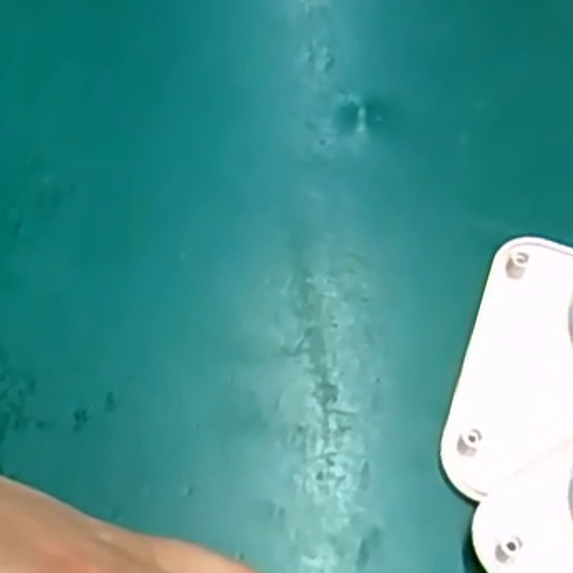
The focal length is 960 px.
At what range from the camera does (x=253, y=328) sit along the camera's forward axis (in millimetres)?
317

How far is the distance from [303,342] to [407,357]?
34mm

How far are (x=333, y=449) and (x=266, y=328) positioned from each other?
0.04 m

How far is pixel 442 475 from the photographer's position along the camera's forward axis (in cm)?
29.5

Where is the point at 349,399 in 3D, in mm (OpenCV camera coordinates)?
(20, 36, 307)

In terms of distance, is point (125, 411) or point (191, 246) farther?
point (191, 246)

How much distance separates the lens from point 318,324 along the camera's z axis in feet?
1.04

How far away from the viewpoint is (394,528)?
290 millimetres

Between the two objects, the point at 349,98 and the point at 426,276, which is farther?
the point at 349,98

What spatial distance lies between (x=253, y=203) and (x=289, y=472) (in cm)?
9.9

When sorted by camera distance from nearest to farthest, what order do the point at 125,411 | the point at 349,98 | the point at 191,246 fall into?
1. the point at 125,411
2. the point at 191,246
3. the point at 349,98

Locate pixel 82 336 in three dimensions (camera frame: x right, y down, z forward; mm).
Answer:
(-67, 16, 313)

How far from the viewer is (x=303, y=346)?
31.4 cm

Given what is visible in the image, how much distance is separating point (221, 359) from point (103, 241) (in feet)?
0.21

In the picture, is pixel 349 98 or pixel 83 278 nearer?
pixel 83 278

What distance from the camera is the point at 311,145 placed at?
1.168 ft

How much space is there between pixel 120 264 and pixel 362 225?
86mm

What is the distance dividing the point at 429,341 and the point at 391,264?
3.0cm

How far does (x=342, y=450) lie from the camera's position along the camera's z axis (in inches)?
11.82

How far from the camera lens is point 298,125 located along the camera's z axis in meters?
0.36

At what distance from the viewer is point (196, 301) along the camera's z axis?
1.053 feet

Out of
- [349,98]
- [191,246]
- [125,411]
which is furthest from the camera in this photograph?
[349,98]

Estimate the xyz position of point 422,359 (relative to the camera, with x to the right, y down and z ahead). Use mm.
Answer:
(44, 24, 315)
